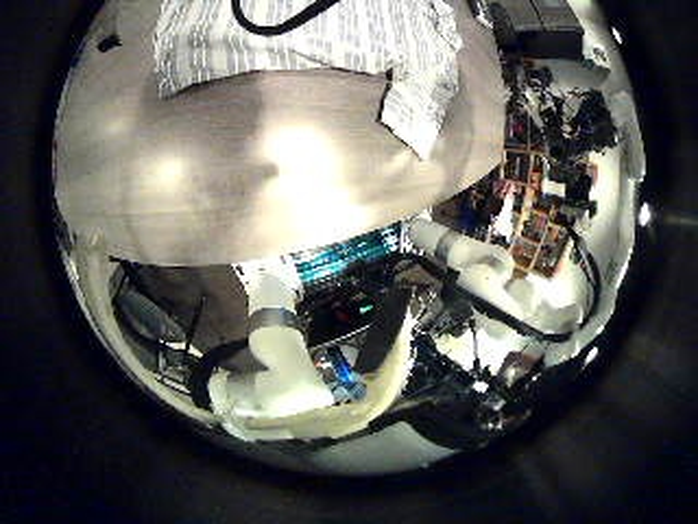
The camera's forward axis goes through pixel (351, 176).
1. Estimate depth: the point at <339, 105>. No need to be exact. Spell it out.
Twenty-five centimetres
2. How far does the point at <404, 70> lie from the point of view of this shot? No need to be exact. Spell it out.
Twenty-seven centimetres
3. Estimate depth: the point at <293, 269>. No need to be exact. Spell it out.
Thirty-five centimetres
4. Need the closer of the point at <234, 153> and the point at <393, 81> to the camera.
The point at <234, 153>
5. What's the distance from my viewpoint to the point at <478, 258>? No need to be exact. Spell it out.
Twenty-nine centimetres
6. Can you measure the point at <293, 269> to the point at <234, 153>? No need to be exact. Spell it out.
Twenty-nine centimetres
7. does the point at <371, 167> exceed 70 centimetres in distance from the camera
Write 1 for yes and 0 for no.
0
